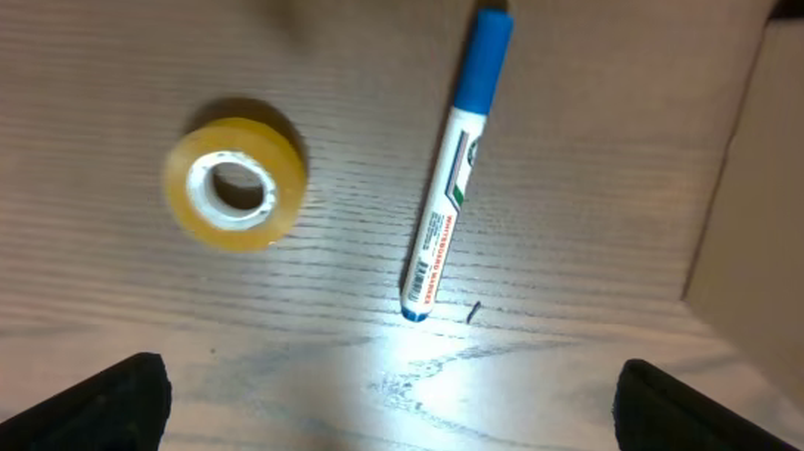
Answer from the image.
In the gripper frame, how far must I translate up or down so I'm aligned with the blue marker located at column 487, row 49? Use inches. Digits only. Positive means up.
+1.9
Am I, at my fingertips, closer than 2 inches to the tape roll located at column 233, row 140? True or false?
False.
Which way, and how far, should the hand shift sideways to be centered on the blue marker? Use inches. Digits only. Count left as positive.
-1.5
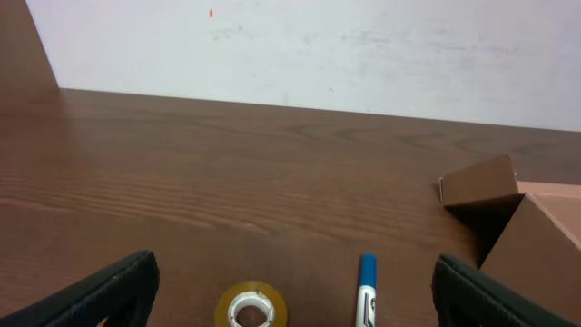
In the gripper frame, how far must I translate up or down so I'm aligned with the tape roll? Use inches. Digits only. Count up as positive.
-5.0
Am I, at my fingertips, closer than 18 inches to the blue marker? True or false?
True.
Which way, and how far, should the hand shift sideways to be centered on the tape roll? Use inches. Digits only. Use signs: + is left.
+1.4
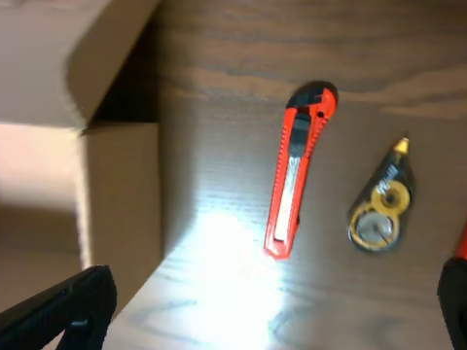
In the gripper frame, how far must I translate up or down so I'm aligned with the orange utility knife located at column 310, row 107? Use inches. Digits only. Positive means up.
+0.6
Which way, and how far, should the hand shift sideways to be centered on the orange utility knife located at column 310, row 107? Use inches. Digits only. Count left as positive.
-1.3
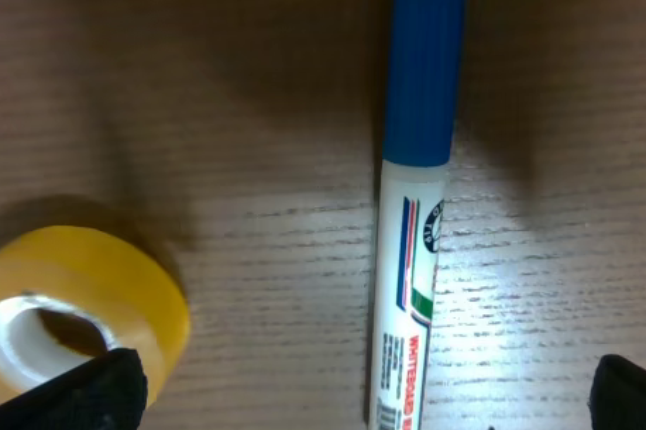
In the gripper frame, how far must I translate up or down so I'm aligned with the tape roll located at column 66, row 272? Use inches. Digits only. Positive means up.
+0.5
Which way, and how far, should the hand shift sideways to be centered on the tape roll? Use inches. Digits only. Positive means left.
+2.7
